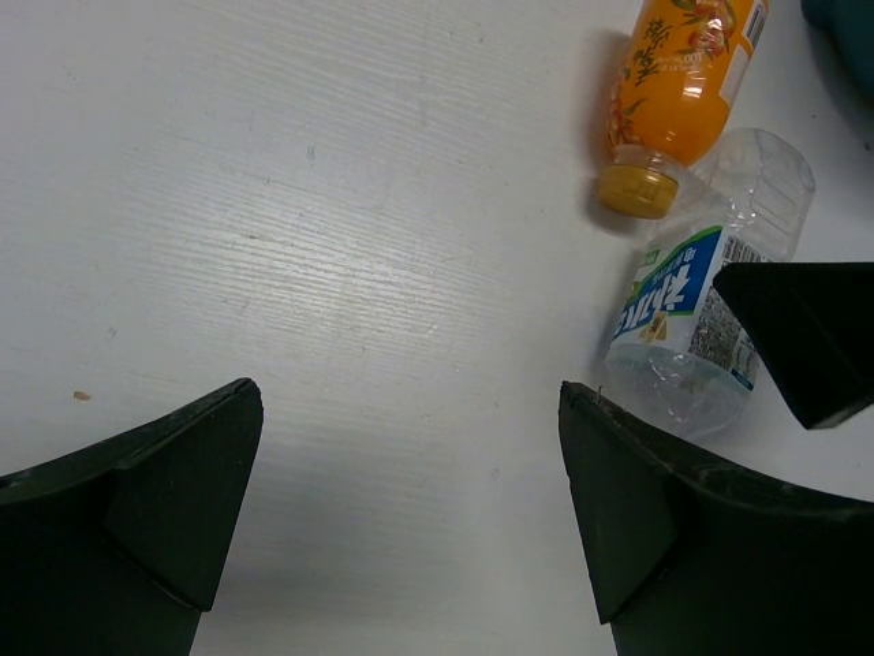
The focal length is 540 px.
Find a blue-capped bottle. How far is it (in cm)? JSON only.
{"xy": [680, 356], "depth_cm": 25.6}
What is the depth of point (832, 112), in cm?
38.3
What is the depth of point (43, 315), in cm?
22.7
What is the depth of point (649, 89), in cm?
27.4
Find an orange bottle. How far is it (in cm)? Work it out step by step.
Pixel: (678, 82)
Endpoints: (617, 78), (726, 117)
Apparent size = √((726 - 617)² + (117 - 78)²) = 116 px
True size ≈ 6.0 cm
Depth = focal length · true size / apparent size = 540 · 6.0 / 116 = 27.9 cm
